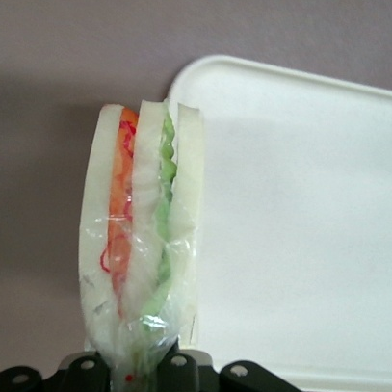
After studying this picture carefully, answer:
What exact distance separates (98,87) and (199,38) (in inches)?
2.97

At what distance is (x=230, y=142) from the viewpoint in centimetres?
27.1

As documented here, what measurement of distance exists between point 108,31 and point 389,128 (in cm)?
21.6

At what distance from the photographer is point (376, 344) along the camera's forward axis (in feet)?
1.139

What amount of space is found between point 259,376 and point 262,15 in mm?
226

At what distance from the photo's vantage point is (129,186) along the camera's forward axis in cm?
15.3

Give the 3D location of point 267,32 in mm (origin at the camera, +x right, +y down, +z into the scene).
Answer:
(48, -109, 254)

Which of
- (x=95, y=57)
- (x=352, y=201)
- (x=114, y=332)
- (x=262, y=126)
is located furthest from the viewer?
(x=352, y=201)

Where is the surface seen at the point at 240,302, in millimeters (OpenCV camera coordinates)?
(37, 90, 313)

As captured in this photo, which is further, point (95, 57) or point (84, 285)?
point (95, 57)

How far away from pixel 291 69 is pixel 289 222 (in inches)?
4.52

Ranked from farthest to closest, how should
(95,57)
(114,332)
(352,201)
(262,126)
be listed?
(352,201)
(262,126)
(95,57)
(114,332)

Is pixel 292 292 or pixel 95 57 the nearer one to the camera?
pixel 95 57

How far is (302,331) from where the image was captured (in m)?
0.333

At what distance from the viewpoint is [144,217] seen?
14.7 centimetres

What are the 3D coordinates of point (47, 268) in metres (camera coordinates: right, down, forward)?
(-0.116, 0.057, 0.289)

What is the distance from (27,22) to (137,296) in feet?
0.645

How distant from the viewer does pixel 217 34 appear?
251mm

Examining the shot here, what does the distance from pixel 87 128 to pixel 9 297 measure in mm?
150

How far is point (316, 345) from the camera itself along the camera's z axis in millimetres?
339

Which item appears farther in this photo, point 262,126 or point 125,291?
point 262,126

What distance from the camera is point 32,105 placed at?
0.252 meters

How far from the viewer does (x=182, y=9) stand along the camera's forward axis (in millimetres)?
244
